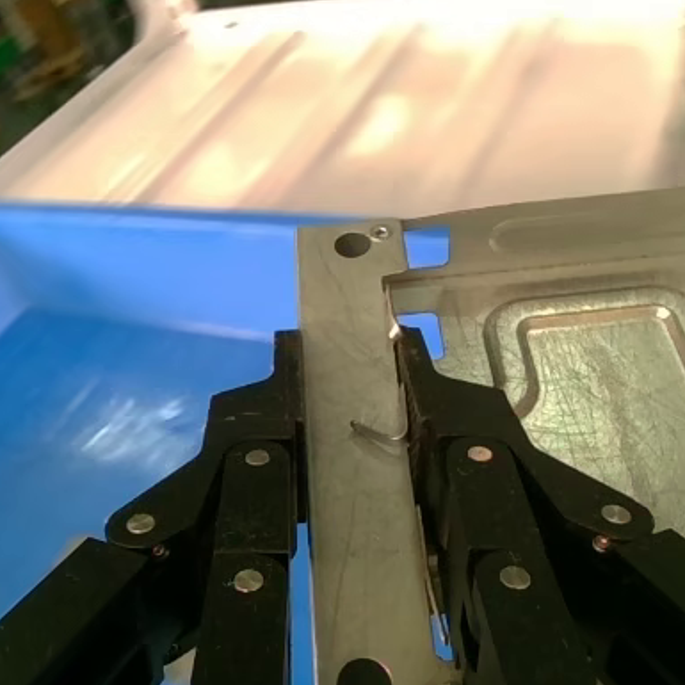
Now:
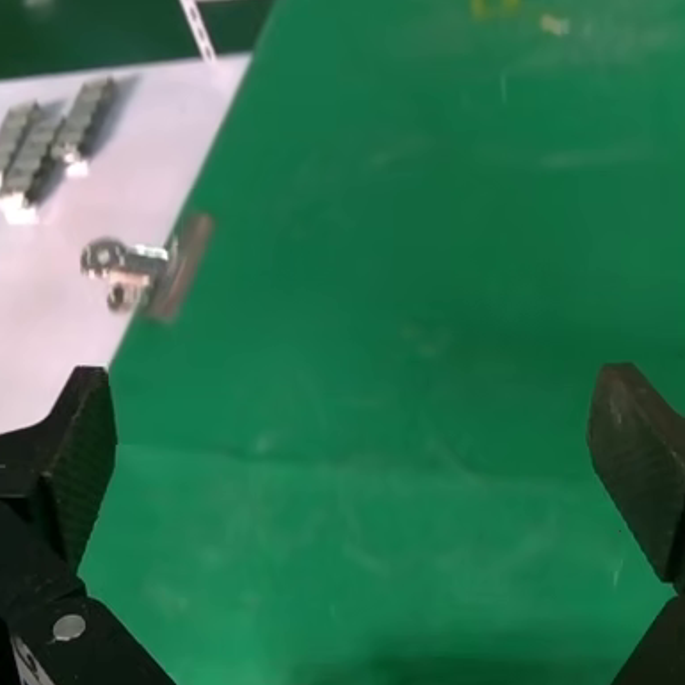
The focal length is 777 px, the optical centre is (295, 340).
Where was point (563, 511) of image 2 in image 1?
out of view
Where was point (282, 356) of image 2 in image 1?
out of view
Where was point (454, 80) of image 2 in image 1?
out of view
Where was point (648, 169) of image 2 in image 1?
out of view
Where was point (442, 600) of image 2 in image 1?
out of view
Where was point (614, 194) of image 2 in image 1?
out of view
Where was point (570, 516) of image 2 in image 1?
out of view
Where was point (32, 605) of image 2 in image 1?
on the gripper
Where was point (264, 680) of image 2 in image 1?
out of view
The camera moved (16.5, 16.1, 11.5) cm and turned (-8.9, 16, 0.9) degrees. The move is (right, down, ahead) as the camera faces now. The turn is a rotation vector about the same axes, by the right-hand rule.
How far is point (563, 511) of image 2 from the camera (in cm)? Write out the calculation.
In image 1: out of view, so can't triangulate
Depth by eye ≈ 27.5 cm
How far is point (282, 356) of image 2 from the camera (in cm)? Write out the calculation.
In image 1: out of view, so can't triangulate
Depth by eye ≈ 35.0 cm
